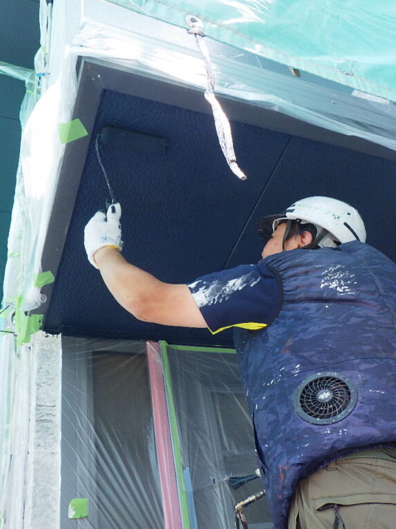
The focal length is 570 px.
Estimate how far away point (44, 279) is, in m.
1.704
